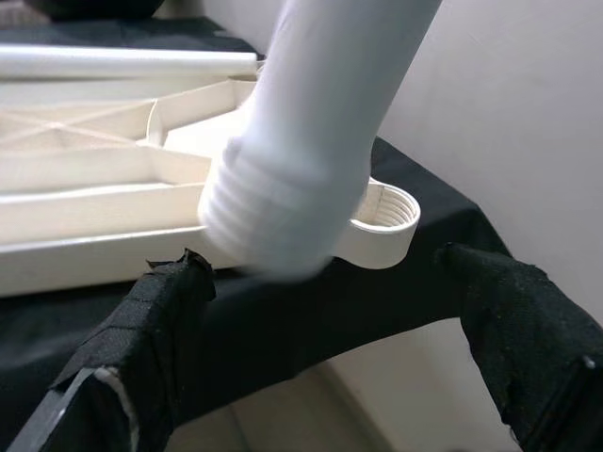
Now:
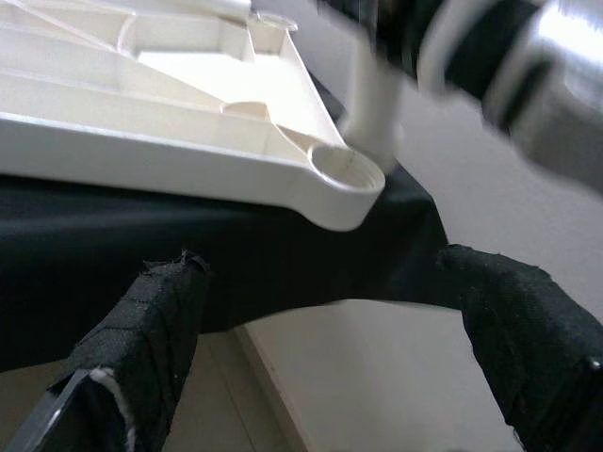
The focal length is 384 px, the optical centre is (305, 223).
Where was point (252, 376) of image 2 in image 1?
[346, 407]
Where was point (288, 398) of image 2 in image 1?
[387, 424]
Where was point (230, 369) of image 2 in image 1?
[323, 405]
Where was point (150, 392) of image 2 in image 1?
on the gripper
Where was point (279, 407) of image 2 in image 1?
[380, 435]
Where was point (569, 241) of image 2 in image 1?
out of view
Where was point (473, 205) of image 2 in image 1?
[513, 202]
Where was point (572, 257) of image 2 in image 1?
out of view
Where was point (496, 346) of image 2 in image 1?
on the gripper
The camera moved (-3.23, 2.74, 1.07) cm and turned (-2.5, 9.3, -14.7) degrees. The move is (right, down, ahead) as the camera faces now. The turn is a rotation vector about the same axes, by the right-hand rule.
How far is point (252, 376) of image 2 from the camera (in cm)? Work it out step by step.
Match in image 1: (346, 407)
Lens distortion: small
Corrected for the turn = (346, 407) rotated by (2.5, -9.3, 14.7) degrees = (239, 384)
Parallax in x = 239 - 252 = -13 px
Pixels from centre = 239 - 305 = -66 px
Depth = (focal length × move right - pixels from centre × move ahead) / parallax = (384 × (-3.23) - (-66) × 1.07) / (-13) = (-1240.32 - (-70.62)) / (-13) = -1169.7 / (-13) = 90.0 cm
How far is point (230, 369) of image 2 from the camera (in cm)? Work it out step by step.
Match in image 1: (323, 405)
Lens distortion: small
Corrected for the turn = (323, 405) rotated by (2.5, -9.3, 14.7) degrees = (217, 378)
Parallax in x = 217 - 230 = -13 px
Pixels from centre = 217 - 305 = -88 px
Depth = (focal length × move right - pixels from centre × move ahead) / parallax = (384 × (-3.23) - (-88) × 1.07) / (-13) = (-1240.32 - (-94.16)) / (-13) = -1146.16 / (-13) = 88.2 cm
